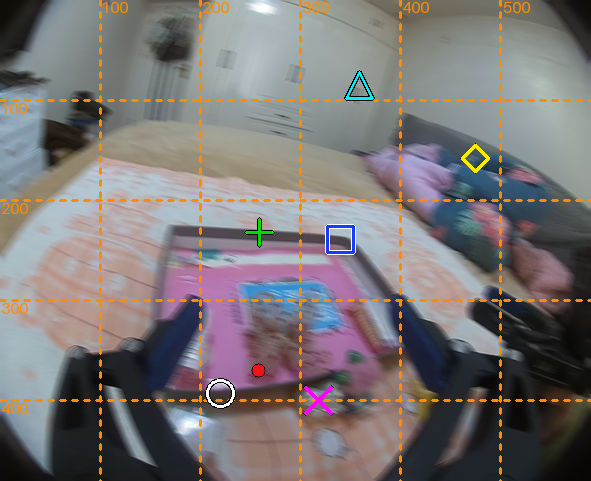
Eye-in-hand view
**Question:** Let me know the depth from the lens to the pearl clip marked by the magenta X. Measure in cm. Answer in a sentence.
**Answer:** The pearl clip marked by the magenta X appears at a camera distance of 16 cm.

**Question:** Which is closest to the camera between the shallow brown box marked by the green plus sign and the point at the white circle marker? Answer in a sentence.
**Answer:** In the comparison between the shallow brown box marked by the green plus sign and the point at the white circle marker, the closer to the camera is the point at the white circle marker.

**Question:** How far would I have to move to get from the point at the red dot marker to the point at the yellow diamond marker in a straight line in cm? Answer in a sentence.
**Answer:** The straight-line distance between the point at the red dot marker and the point at the yellow diamond marker is 142 cm.

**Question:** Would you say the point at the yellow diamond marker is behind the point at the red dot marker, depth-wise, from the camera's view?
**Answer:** Yes.

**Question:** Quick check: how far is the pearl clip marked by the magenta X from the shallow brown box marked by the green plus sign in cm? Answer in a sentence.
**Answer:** The straight-line distance between the pearl clip marked by the magenta X and the shallow brown box marked by the green plus sign is 25 cm.

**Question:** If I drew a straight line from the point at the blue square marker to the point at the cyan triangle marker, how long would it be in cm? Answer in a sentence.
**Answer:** Between the point at the blue square marker and the point at the cyan triangle marker, the distance is 283 cm.

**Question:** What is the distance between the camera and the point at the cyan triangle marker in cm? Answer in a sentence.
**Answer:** The point at the cyan triangle marker lies at roughly 236 cm from the camera.

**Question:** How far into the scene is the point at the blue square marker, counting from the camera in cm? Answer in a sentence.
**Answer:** The distance from the camera to the point at the blue square marker is 41 cm.

